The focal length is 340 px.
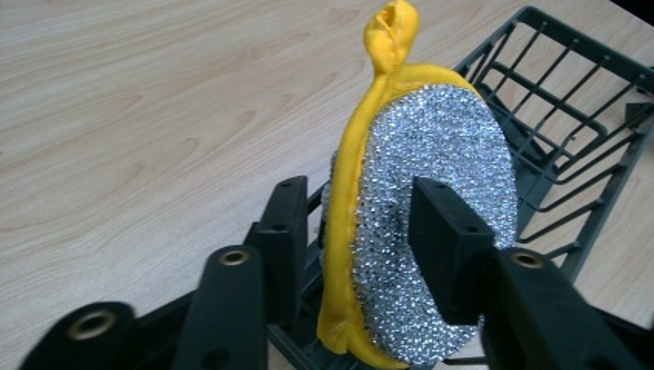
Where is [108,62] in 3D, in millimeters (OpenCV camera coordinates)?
(-187, -105, 285)

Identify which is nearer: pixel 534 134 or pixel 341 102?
pixel 534 134

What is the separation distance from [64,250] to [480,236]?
24.1 cm

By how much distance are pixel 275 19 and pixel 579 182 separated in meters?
0.312

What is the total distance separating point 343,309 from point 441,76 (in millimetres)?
84

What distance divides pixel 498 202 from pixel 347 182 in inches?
2.75

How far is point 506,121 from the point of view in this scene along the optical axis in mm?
244

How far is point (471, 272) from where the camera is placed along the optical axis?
0.071 metres

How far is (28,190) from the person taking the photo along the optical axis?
0.732 feet

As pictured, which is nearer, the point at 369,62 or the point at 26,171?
the point at 26,171

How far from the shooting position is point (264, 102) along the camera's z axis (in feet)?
0.917

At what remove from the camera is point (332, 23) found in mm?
338

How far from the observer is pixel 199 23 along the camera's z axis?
31.9 centimetres

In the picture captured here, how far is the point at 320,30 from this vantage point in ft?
1.085

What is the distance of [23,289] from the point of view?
7.64 inches

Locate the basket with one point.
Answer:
[573,100]

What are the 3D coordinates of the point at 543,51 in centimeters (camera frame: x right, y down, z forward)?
(22.8, -14.1, 34.9)

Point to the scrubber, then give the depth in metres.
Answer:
(438, 154), 0.106 metres

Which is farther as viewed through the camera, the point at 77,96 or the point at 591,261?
the point at 77,96
